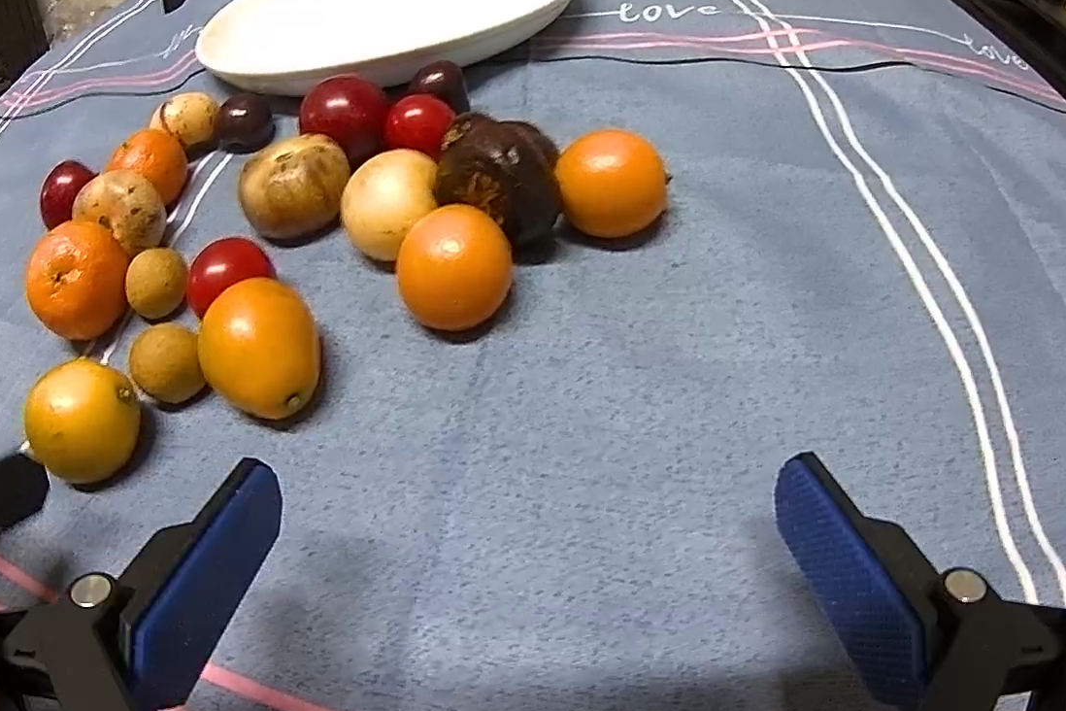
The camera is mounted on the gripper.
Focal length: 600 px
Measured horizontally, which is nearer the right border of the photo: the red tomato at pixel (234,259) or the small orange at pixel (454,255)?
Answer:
the small orange
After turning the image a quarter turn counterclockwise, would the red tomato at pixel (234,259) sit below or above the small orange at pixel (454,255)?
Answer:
below
